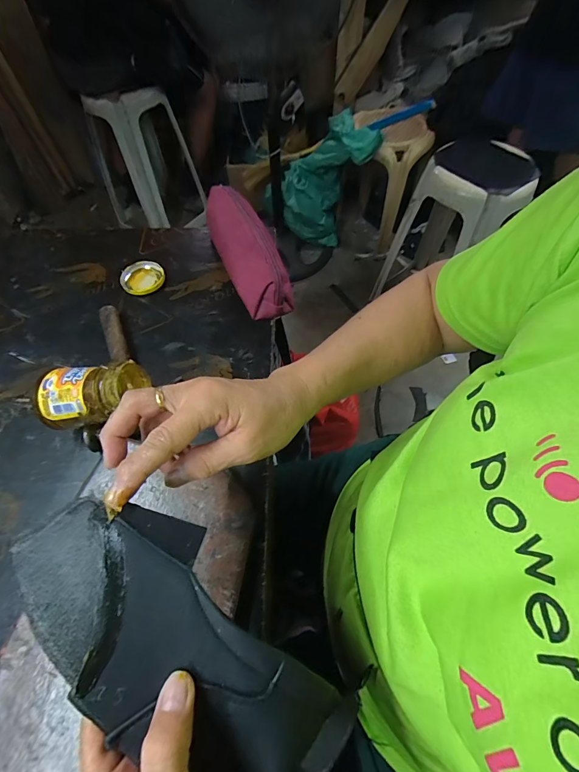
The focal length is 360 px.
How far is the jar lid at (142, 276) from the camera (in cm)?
50.1
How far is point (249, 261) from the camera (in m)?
0.45
